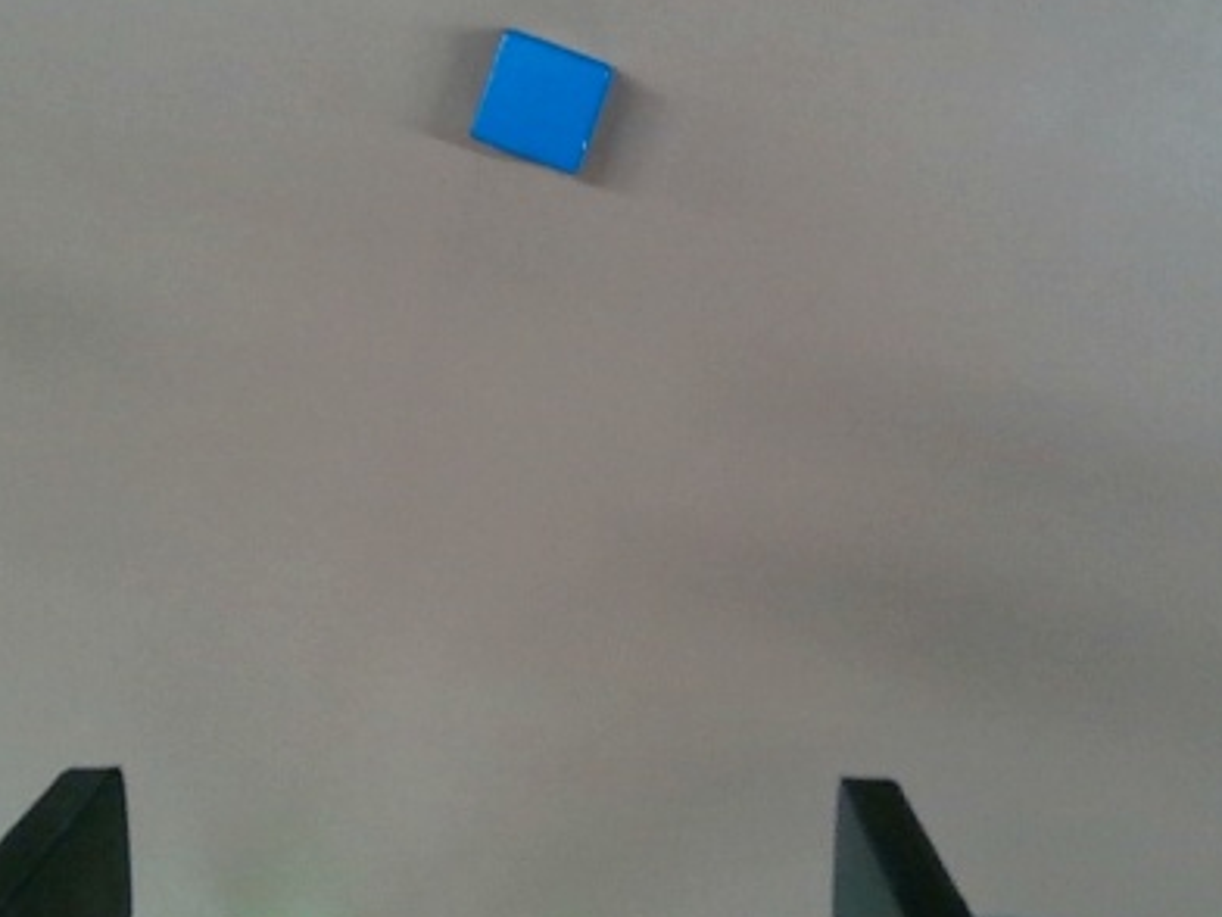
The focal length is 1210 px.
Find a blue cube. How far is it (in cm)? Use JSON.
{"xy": [543, 88], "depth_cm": 52.4}
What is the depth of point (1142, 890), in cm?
69.2
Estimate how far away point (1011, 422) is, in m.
0.612
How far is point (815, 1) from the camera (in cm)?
55.6
